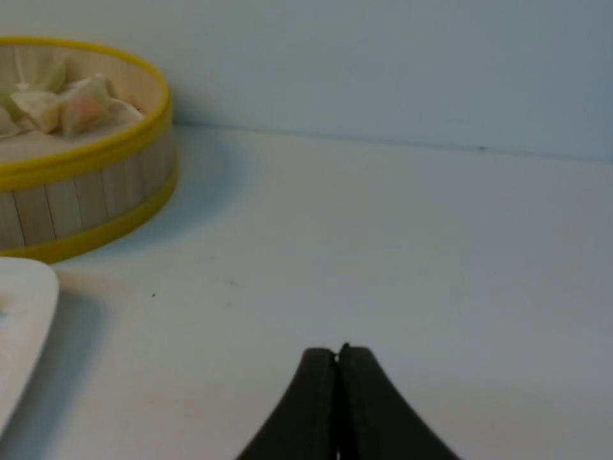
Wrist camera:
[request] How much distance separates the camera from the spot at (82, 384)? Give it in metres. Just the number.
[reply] 0.304
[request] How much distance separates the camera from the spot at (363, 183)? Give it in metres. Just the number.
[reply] 0.519
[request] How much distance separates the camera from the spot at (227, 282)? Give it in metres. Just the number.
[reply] 0.384
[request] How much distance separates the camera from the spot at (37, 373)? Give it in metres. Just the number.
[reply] 0.308
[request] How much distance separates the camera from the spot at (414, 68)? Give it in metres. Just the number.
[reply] 0.548
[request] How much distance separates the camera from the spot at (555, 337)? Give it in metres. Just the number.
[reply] 0.363
